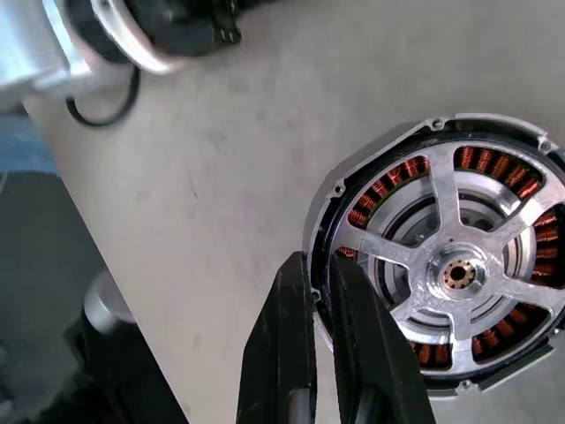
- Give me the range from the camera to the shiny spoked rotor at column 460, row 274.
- 9.4 centimetres
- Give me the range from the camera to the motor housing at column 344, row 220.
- 9.8 centimetres
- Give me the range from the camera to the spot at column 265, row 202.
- 20.6 centimetres
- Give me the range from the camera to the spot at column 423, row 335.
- 10.0 centimetres
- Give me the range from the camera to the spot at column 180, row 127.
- 23.3 centimetres
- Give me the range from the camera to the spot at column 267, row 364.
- 6.4 centimetres
